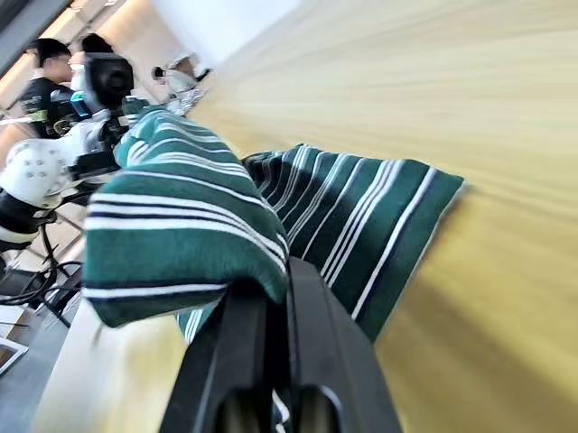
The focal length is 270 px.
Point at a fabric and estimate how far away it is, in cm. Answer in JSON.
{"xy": [181, 225], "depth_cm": 7.7}
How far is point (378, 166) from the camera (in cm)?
16.0
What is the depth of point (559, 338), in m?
0.08
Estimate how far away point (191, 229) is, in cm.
7.7
